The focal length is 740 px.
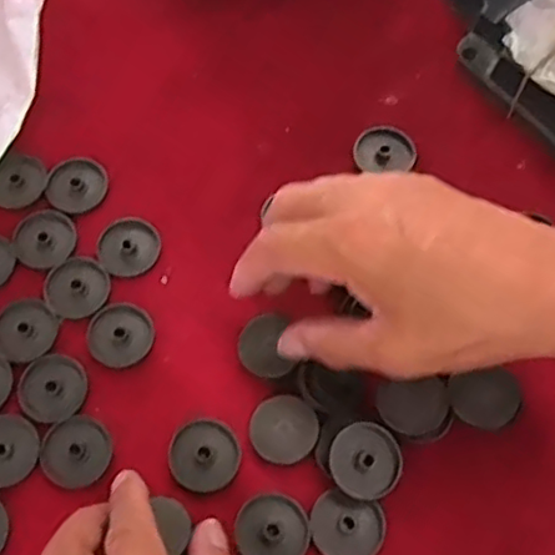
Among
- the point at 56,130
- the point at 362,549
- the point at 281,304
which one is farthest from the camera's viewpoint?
the point at 56,130

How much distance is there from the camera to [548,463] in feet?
1.16

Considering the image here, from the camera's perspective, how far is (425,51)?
444 mm

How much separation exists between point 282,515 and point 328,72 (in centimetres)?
25.5

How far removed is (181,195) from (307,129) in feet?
0.28

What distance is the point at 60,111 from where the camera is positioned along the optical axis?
422 mm

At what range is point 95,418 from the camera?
35.3cm

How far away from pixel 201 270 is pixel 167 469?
4.12 inches

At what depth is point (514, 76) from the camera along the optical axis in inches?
16.37

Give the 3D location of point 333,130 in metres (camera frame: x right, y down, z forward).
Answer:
(0.032, -0.085, 0.424)

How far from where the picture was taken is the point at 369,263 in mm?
281

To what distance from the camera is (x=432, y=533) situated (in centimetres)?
34.0

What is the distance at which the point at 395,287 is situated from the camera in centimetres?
28.1

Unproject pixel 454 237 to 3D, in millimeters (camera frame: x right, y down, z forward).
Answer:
(67, -15, 285)

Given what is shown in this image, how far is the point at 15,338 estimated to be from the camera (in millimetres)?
365

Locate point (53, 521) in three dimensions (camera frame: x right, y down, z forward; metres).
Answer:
(-0.102, 0.111, 0.330)

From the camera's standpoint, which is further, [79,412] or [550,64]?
[550,64]

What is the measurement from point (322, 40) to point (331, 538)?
0.935 feet

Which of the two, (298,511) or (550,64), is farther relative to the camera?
(550,64)

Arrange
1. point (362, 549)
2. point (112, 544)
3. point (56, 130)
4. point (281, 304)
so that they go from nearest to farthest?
point (112, 544) < point (362, 549) < point (281, 304) < point (56, 130)

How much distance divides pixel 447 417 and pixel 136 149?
220mm

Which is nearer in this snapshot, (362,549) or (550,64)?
(362,549)

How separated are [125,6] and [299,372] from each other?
0.25 meters
